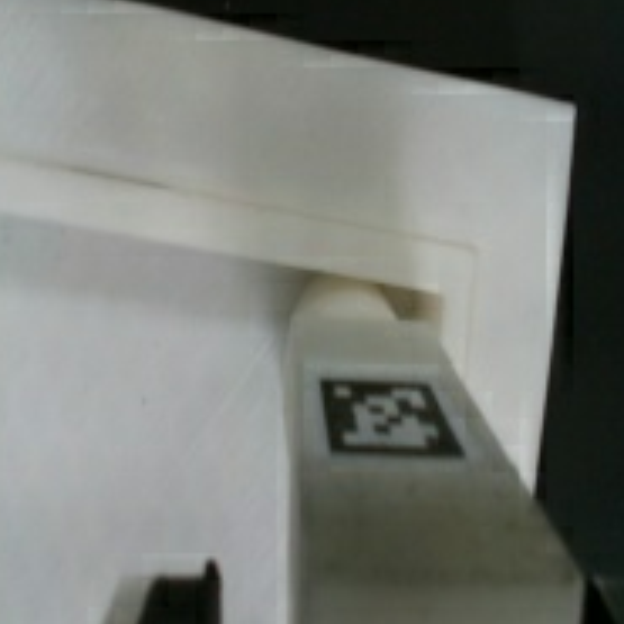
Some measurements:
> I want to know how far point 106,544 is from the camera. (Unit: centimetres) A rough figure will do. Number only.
15
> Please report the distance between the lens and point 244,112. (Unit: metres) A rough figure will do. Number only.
0.11
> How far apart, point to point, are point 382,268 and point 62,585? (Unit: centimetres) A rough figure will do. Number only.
10
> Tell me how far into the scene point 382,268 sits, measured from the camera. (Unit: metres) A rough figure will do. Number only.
0.12
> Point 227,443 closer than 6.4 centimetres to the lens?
no
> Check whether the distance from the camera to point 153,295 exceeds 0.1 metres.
yes
